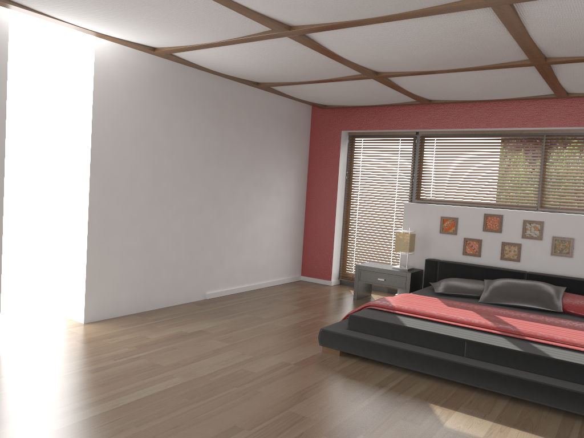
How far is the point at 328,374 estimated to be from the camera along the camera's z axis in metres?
3.54

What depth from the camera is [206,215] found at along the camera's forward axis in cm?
552

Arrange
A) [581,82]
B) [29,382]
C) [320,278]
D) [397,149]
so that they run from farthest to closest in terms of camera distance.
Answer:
[320,278]
[397,149]
[581,82]
[29,382]

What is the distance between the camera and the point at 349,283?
22.9 feet

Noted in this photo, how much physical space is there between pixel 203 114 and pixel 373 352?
3.05 metres

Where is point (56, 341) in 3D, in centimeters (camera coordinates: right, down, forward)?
(-180, 94, 387)

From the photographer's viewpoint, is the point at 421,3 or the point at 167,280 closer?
the point at 421,3

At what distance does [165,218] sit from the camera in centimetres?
505

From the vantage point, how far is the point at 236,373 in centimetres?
345

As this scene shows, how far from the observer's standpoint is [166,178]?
5012 mm

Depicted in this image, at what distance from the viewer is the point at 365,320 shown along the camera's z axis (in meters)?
3.96

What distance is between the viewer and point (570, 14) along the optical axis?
9.34 ft

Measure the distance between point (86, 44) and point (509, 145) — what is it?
14.8 ft

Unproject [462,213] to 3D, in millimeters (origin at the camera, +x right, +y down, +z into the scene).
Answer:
(1950, -62, 5793)

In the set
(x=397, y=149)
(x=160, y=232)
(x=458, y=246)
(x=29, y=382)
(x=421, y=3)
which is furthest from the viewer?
(x=397, y=149)

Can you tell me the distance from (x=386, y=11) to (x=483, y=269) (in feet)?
11.2

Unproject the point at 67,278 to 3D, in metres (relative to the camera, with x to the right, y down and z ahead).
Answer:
(-2.01, 0.53, 4.53)

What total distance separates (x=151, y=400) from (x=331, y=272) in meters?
4.20

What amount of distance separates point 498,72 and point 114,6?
120 inches

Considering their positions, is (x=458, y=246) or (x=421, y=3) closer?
(x=421, y=3)

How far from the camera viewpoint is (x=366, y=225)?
6.81 m

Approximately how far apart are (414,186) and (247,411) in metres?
4.26

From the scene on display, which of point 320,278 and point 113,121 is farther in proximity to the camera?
point 320,278
